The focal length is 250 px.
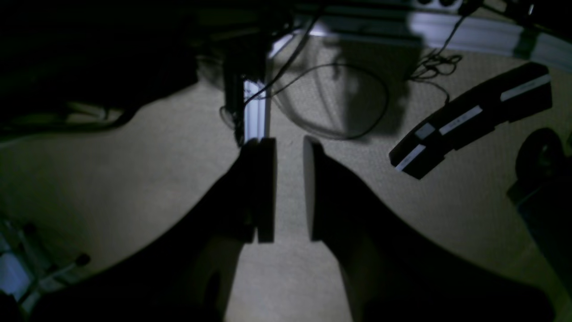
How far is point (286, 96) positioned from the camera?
773 mm

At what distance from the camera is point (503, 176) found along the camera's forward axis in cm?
80.4

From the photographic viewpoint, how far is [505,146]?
29.68 inches

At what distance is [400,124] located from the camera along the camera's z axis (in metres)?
0.800

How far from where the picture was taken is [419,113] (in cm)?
77.6

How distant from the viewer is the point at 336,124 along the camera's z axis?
812 millimetres

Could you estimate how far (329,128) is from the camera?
2.689 ft

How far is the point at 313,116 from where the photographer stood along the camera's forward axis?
0.803 m

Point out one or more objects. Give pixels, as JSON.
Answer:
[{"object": "looped black cable", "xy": [387, 96]}]
